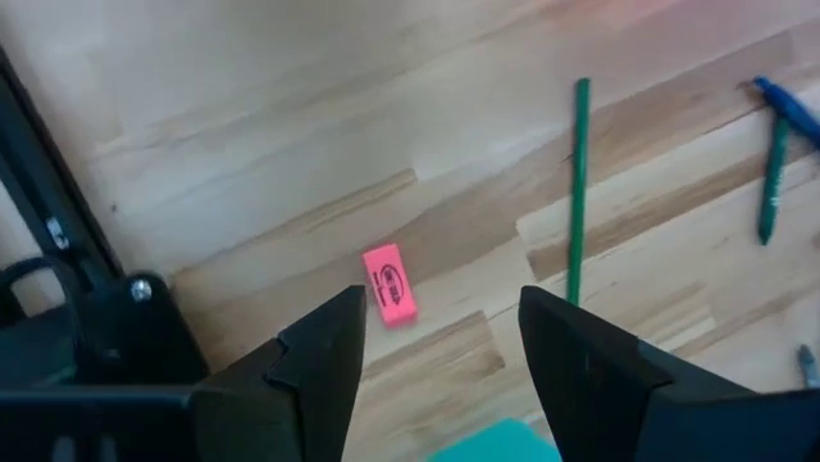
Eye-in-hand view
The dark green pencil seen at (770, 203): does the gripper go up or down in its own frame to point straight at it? down
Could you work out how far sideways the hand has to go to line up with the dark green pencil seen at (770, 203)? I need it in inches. right 9.5 in
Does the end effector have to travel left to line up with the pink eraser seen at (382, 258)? yes
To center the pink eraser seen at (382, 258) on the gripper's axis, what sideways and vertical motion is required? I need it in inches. left 1.1 in, down 1.7 in
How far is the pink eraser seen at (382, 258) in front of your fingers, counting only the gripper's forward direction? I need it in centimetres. 13.3 cm
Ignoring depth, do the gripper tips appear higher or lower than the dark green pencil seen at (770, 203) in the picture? lower
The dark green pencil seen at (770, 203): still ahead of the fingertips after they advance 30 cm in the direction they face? no
